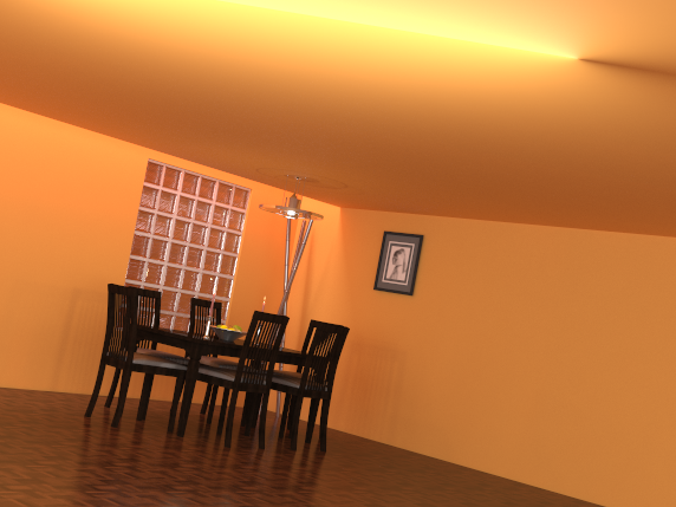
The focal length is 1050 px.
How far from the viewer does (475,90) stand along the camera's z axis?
3732 mm

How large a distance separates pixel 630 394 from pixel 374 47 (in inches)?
157

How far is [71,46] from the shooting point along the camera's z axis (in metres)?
4.12

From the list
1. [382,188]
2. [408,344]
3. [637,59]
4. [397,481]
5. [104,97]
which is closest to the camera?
[637,59]

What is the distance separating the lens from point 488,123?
13.9 ft

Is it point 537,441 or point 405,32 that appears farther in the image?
point 537,441

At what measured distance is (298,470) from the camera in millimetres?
5603

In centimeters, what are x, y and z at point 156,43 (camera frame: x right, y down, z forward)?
(-67, -77, 382)

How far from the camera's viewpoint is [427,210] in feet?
24.9

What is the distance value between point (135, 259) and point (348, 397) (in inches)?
77.2

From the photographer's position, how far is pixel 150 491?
168 inches

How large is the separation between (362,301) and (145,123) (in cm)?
285

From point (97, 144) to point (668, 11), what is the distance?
198 inches

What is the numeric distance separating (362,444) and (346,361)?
88 centimetres

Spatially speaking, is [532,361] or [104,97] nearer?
[104,97]

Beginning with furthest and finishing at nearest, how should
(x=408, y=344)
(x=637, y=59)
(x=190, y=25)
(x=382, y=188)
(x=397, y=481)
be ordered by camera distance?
(x=408, y=344), (x=382, y=188), (x=397, y=481), (x=190, y=25), (x=637, y=59)

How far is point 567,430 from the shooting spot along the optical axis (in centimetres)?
689

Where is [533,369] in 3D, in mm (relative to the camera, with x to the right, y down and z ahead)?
(1294, 773, 7112)

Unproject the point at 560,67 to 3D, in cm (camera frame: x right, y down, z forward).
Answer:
(67, -56, 327)

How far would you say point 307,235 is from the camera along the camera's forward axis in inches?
321

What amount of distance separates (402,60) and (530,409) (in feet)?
13.4

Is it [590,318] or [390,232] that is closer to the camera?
[590,318]

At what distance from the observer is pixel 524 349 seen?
7181 millimetres
